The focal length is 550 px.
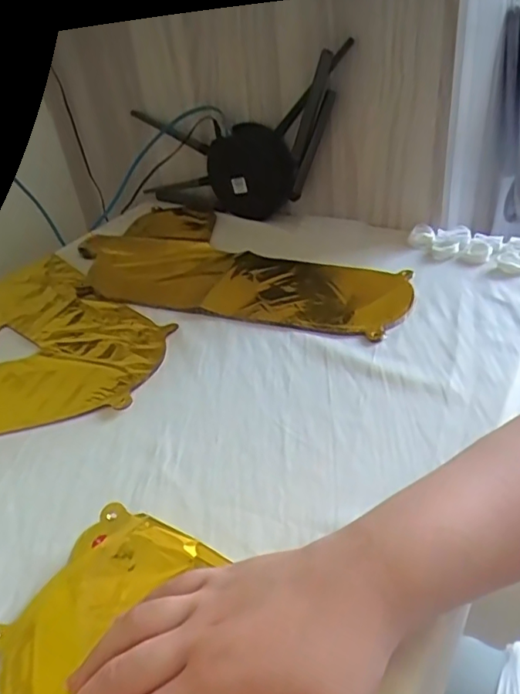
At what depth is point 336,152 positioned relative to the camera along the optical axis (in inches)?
25.42

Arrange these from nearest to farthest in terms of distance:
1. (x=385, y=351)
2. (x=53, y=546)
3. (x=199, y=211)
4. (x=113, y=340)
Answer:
(x=53, y=546)
(x=385, y=351)
(x=113, y=340)
(x=199, y=211)

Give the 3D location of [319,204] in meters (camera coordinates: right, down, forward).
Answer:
(0.073, -0.175, 0.681)

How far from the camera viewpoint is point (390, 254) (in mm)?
627

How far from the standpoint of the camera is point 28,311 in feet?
1.918

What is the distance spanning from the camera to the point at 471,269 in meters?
0.563

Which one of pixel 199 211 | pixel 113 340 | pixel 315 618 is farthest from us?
pixel 199 211

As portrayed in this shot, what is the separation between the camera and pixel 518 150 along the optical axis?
77.0cm

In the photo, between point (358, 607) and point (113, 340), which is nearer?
point (358, 607)

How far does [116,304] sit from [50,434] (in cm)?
18.0

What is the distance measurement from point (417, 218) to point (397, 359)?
268 mm

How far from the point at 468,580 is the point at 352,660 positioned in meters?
0.067

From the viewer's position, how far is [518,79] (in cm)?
76.0

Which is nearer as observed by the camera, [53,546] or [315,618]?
[315,618]

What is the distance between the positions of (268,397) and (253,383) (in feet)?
0.069

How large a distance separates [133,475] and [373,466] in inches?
6.46

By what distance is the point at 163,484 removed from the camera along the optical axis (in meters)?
0.372

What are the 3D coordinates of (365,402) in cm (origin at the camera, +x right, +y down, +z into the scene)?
(8.0, 4.2, 42.0)

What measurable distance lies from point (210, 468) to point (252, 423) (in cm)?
5.1

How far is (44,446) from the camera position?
16.11 inches

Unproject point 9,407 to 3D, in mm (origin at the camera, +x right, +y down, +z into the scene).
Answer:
(-203, 49, 451)

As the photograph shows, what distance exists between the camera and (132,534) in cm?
32.9

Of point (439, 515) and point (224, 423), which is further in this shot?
point (224, 423)
